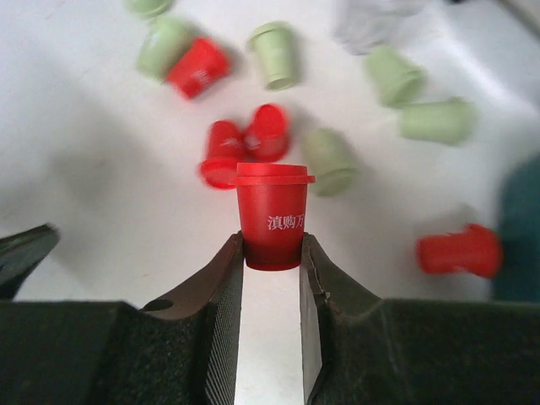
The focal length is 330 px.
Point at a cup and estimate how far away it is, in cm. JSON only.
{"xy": [271, 190], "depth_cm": 12.2}
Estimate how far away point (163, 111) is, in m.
0.263
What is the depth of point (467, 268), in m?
0.215
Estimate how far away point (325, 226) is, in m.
0.244
